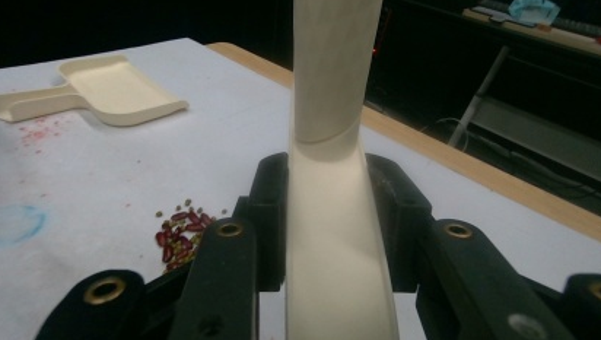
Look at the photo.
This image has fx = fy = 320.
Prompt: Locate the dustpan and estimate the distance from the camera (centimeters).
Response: (118,88), 43.5 centimetres

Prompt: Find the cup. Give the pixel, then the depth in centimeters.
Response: not in this picture

